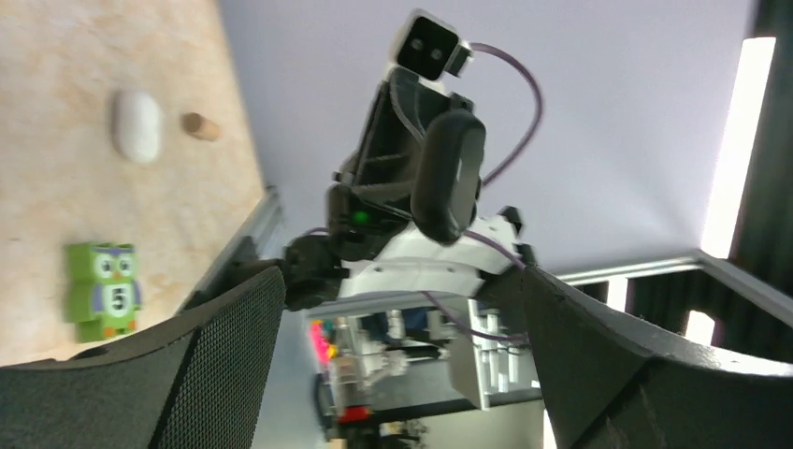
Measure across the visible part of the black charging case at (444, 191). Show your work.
Real size: about 6.5 cm
Endpoints: (435, 241), (460, 110)
Size in the image = sqrt((460 - 435)^2 + (241 - 110)^2) = 133 px
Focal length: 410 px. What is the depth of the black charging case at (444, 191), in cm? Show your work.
Depth = focal length * real size / size in the image = 410 * 6.5 / 133 = 20.0 cm
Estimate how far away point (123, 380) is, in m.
0.06
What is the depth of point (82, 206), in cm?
28.8
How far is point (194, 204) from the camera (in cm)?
45.2
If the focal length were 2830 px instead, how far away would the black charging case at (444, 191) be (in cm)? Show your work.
Depth = focal length * real size / size in the image = 2830 * 6.5 / 133 = 138.3 cm
